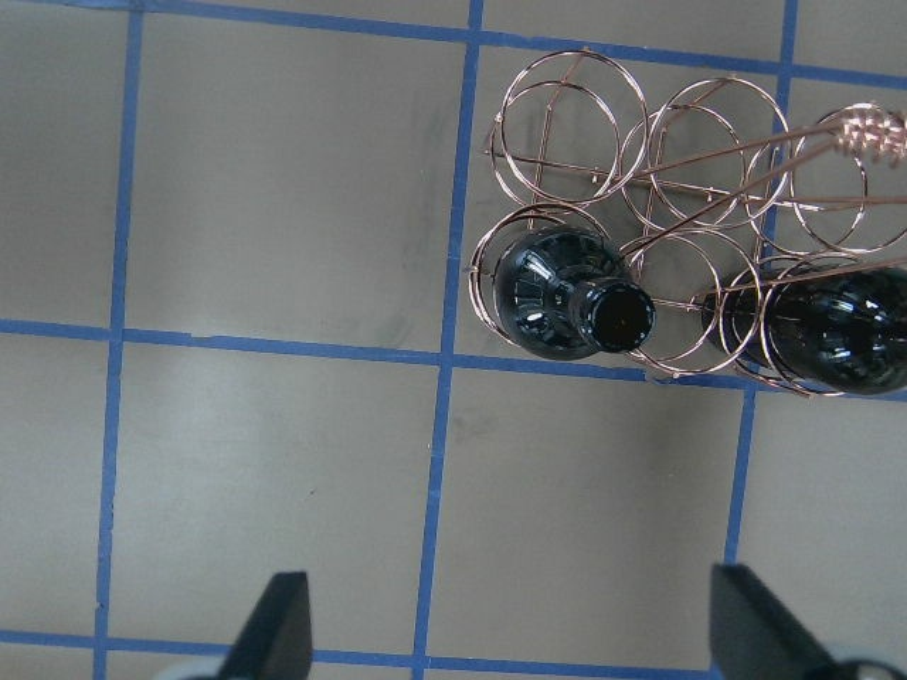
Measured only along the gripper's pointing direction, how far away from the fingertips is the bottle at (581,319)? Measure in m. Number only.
0.091
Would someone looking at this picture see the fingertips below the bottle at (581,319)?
yes
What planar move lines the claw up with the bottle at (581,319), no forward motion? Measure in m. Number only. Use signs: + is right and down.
0.034, -0.057
